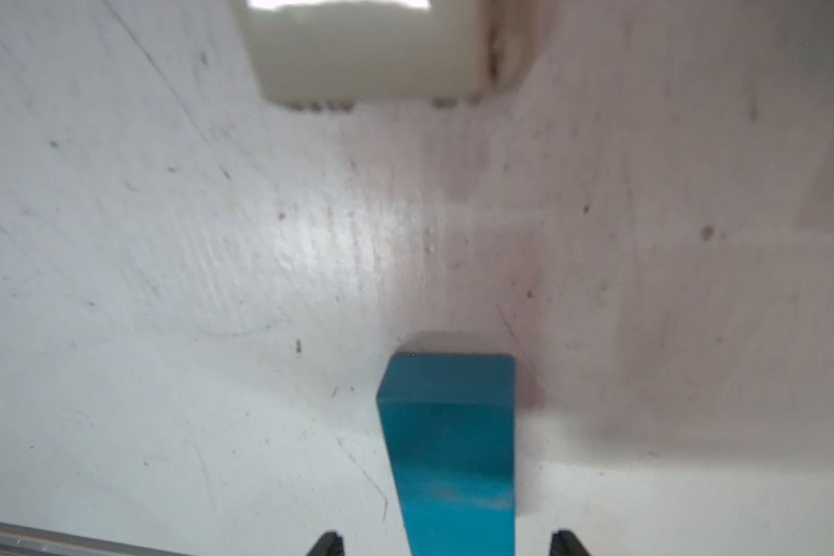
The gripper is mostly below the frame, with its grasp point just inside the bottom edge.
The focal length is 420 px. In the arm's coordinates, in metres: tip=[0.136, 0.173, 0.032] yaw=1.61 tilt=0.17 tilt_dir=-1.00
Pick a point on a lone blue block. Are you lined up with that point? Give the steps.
Lone blue block: at (449, 455)
Spot straight below the gripper: (462, 513)
Offset right in the picture ≈ -0.002 m
Offset up in the picture ≈ 0.019 m
Picture right, in the arm's axes = (cos(yaw), sin(yaw)) = (cos(1.61), sin(1.61)) = (-0.039, 0.999)
Picture up, in the arm's axes = (-sin(yaw), cos(yaw)) = (-0.999, -0.039)
Move = offset right × picture right + offset up × picture up = -0.002 × (-0.039, 0.999) + 0.019 × (-0.999, -0.039) = (-0.019, -0.003) m
Target = tip + move = (0.136, 0.173) + (-0.019, -0.003) = (0.117, 0.170) m
Length of the move = √((-0.019)² + (-0.003)²) = 0.019 m
Lined up (within 0.02 m)? 0.019 < 0.02, so yes
